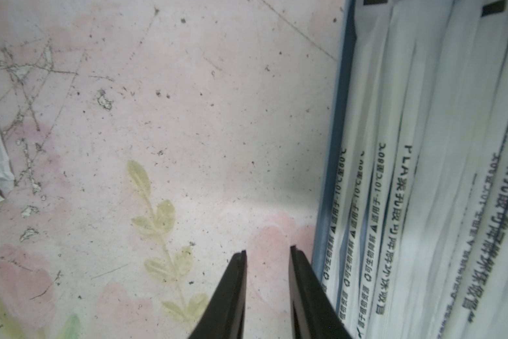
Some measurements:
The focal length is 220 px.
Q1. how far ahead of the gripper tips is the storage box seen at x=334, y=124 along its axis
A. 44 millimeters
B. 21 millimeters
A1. A

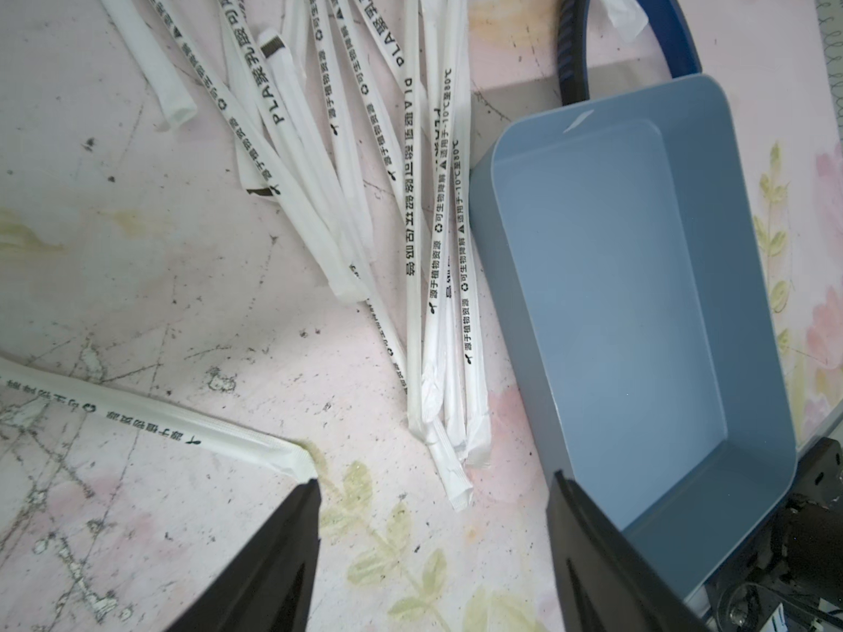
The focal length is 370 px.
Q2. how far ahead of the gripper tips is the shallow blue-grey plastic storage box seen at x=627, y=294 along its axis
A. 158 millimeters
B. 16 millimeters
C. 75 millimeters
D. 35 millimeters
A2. A

